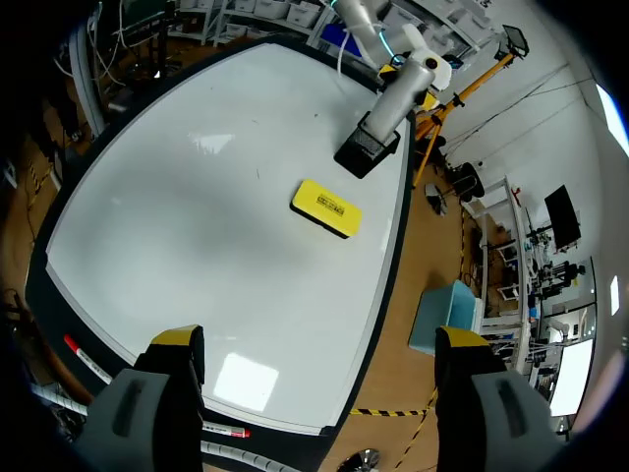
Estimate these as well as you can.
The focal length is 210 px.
**Determine the length of the eraser. [millimetres] Leave out the unit.**
112

